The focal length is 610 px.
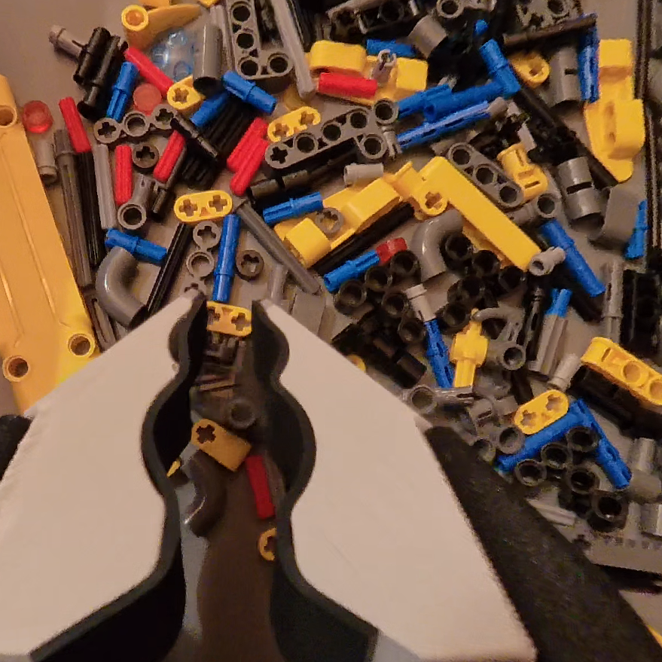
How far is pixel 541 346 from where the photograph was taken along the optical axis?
16.8 centimetres

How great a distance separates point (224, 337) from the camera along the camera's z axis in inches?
5.98

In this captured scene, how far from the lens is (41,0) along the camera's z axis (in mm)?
167

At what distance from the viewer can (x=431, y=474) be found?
0.290ft

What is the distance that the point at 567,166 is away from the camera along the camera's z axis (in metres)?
0.180

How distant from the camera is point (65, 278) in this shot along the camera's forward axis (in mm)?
146

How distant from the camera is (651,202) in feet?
0.613

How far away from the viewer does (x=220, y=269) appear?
15.5cm

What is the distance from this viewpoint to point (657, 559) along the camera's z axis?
6.32 inches
